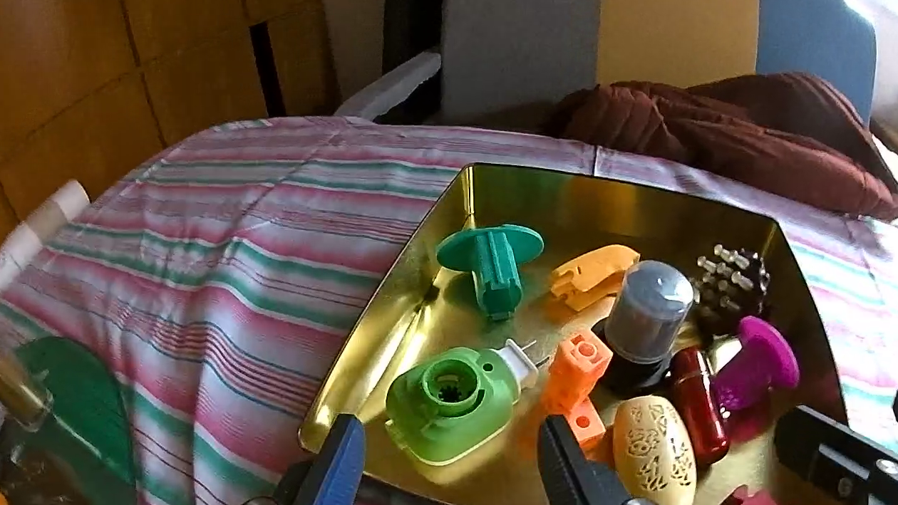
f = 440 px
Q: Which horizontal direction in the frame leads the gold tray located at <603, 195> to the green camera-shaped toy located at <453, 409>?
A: Left.
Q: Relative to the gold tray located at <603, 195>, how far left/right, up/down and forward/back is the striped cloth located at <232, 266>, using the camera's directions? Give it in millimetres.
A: Left 321 mm, then down 57 mm, then forward 15 mm.
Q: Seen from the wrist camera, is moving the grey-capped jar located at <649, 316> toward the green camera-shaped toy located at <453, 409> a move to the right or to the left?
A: Left.
